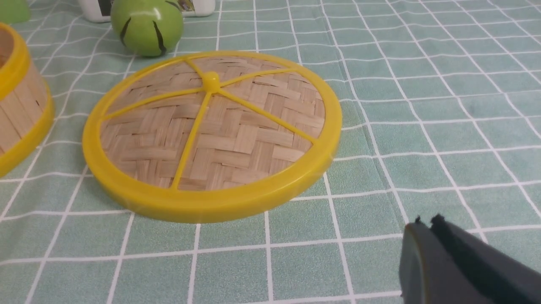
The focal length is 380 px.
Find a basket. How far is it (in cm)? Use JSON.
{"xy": [211, 134], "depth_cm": 29.8}
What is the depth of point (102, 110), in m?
0.35
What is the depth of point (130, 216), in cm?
28.0
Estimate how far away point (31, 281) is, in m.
0.24
